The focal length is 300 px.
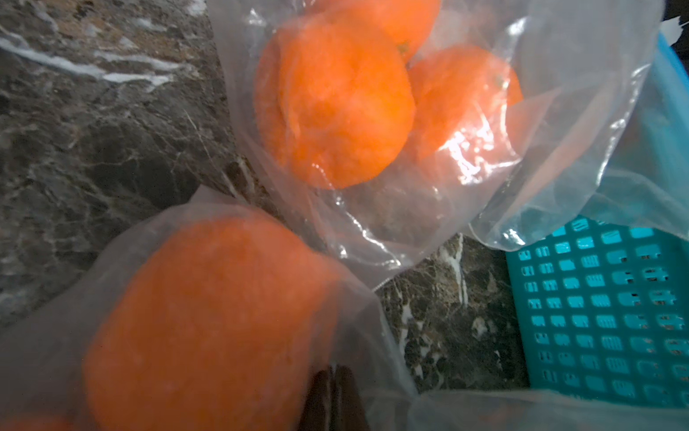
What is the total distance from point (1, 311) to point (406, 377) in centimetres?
16.9

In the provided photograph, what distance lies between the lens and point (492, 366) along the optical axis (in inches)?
8.10

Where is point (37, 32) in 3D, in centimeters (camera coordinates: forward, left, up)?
(11.1, 12.2, 6.8)

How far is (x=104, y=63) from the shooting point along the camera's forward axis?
0.121m

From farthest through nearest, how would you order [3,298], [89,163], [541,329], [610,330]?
[541,329], [610,330], [89,163], [3,298]

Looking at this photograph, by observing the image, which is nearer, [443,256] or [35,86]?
[35,86]

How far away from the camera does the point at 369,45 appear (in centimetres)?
10.7

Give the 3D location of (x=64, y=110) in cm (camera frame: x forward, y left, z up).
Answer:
(11.0, 10.9, 3.8)

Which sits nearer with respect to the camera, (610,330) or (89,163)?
(89,163)

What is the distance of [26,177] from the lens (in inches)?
3.89

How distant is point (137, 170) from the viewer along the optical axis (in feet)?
0.389

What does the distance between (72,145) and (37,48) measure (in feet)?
0.130

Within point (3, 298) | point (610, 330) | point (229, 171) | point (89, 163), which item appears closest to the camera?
point (3, 298)

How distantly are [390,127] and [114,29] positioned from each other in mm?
130

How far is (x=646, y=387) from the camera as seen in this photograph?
15.2cm

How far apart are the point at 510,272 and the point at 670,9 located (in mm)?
491

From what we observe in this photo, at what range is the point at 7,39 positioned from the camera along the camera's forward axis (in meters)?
0.105

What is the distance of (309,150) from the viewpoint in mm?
113

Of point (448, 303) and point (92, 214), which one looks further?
point (448, 303)

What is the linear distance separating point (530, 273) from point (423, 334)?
9.4 centimetres

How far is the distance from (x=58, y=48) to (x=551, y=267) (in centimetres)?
28.0

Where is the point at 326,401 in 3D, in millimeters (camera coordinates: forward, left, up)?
(77, 5, -45)

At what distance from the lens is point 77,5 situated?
12.1 cm
